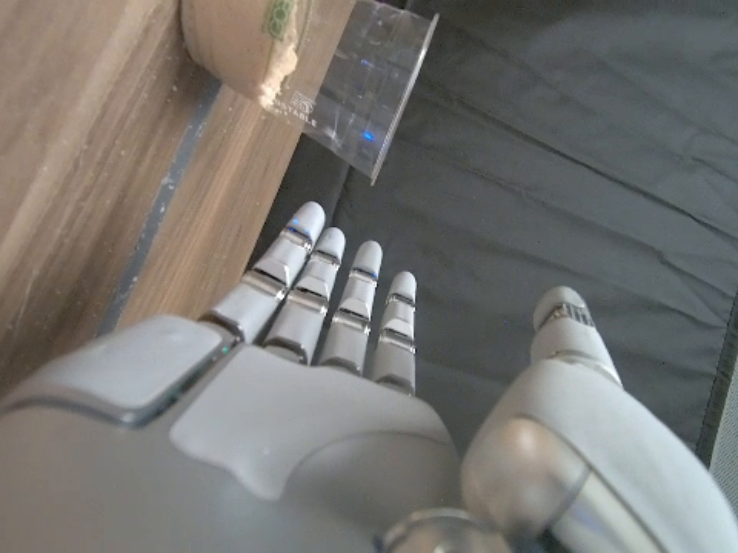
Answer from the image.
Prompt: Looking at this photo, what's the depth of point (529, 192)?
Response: 572 millimetres

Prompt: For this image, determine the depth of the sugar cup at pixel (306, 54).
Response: 188 millimetres

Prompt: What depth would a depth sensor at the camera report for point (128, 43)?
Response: 161 millimetres

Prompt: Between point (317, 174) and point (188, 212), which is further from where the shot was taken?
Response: Point (317, 174)

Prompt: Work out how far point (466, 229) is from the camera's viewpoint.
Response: 553 millimetres

